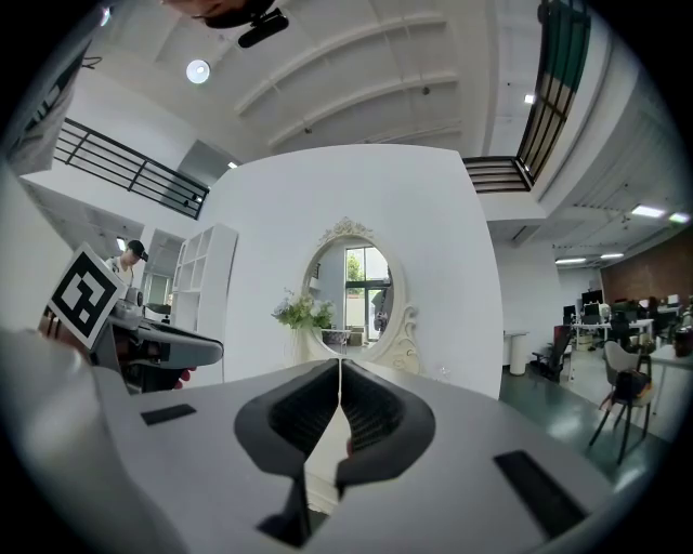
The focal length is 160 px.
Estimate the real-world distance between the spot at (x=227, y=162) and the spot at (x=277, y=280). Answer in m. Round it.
5.88 m

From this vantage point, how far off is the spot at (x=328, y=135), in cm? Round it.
364 cm

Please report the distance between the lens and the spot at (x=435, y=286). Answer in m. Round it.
0.63 m

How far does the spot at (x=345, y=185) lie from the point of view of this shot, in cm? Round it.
92 cm

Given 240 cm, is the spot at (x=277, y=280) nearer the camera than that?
Yes

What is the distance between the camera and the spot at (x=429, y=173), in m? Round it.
0.73 m

